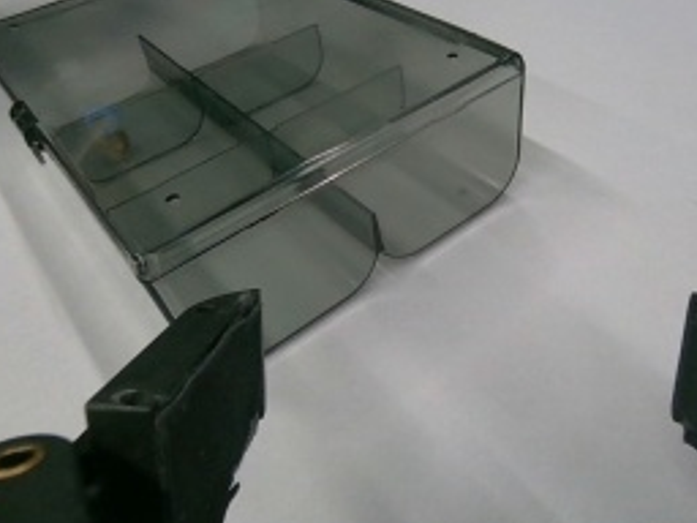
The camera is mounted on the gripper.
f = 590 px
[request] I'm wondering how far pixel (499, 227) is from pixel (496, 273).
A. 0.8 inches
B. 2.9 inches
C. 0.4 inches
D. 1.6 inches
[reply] A.
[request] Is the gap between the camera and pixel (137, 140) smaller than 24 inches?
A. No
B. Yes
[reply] B.
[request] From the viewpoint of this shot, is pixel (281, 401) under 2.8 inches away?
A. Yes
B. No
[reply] B.
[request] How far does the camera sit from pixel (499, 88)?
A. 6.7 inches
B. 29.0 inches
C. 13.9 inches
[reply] A.
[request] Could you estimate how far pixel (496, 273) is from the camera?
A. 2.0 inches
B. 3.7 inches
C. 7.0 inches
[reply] C.
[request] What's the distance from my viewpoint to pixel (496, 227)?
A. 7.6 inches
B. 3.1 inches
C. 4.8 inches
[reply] A.
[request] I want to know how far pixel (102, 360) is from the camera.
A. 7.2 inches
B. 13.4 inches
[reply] A.
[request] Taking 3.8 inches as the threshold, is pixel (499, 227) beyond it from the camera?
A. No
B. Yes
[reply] B.
